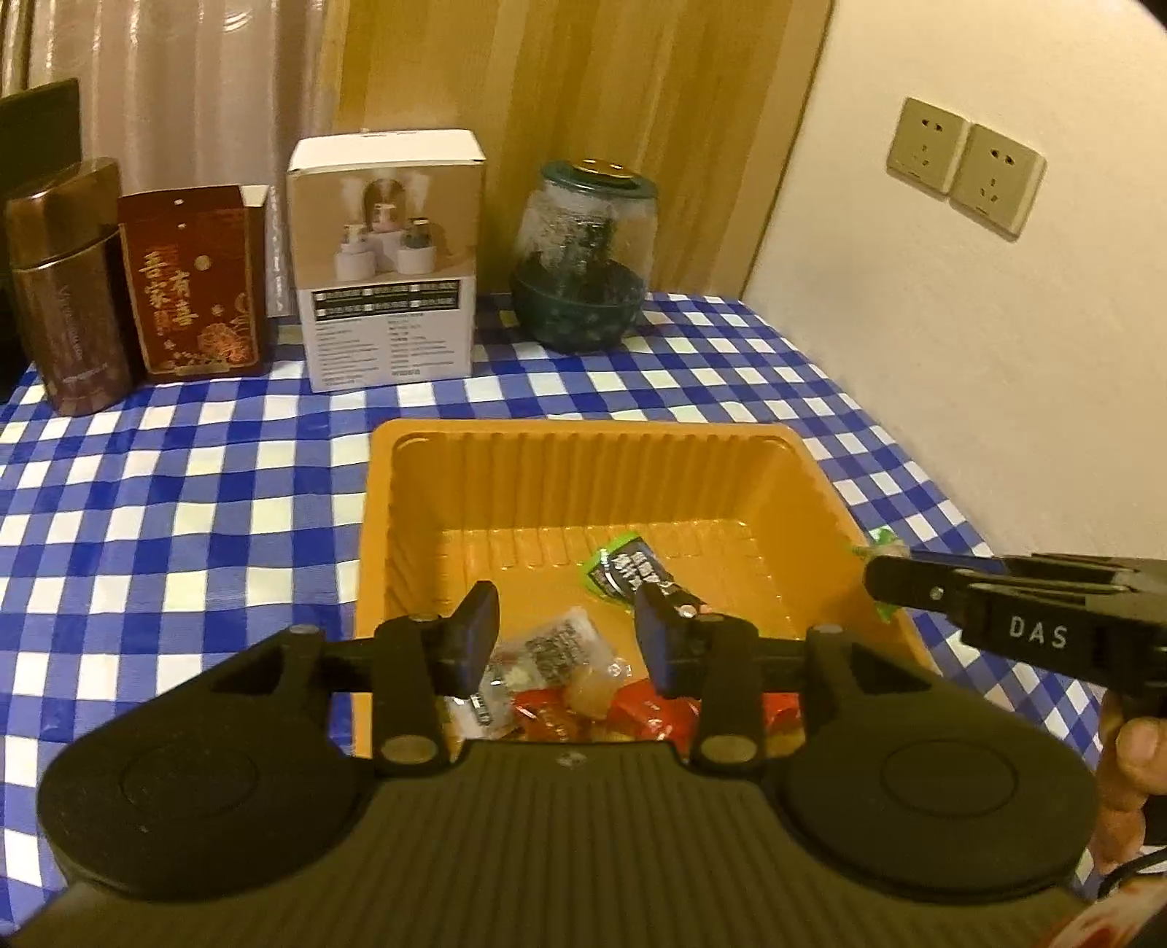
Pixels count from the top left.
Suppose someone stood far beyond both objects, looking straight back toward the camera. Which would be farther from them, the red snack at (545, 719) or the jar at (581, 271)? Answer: The red snack
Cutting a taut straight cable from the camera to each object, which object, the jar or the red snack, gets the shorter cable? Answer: The red snack
